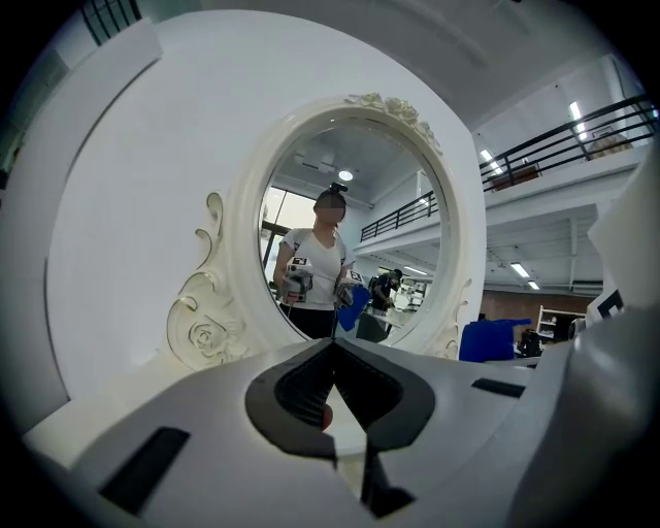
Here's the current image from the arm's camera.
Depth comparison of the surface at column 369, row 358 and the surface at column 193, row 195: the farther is the surface at column 193, row 195.
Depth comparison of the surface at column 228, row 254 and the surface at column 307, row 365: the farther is the surface at column 228, row 254.
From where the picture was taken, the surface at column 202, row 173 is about 199 millimetres away.
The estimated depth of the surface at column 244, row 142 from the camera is 217 millimetres.
